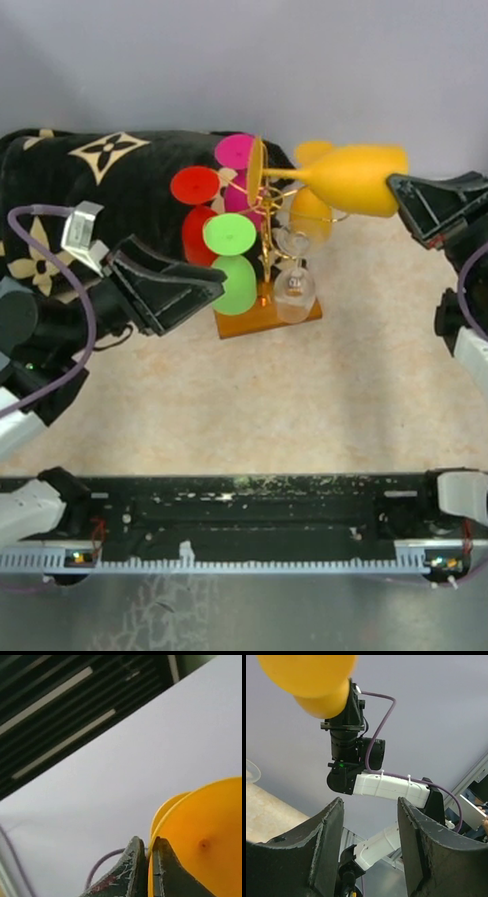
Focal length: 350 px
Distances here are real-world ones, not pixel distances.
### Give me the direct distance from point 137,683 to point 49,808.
The distance separating point 137,683 and point 49,808 is roughly 7.6 ft.

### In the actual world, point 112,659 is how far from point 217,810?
The real-world distance between point 112,659 and point 217,810 is approximately 8.7 ft.

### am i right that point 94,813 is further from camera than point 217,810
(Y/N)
Y

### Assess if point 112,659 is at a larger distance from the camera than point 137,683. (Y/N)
N

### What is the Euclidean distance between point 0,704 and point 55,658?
The real-world distance between point 0,704 and point 55,658 is approximately 1.6 ft.

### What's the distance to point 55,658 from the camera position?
Point 55,658 appears at a camera distance of 7.9 ft.

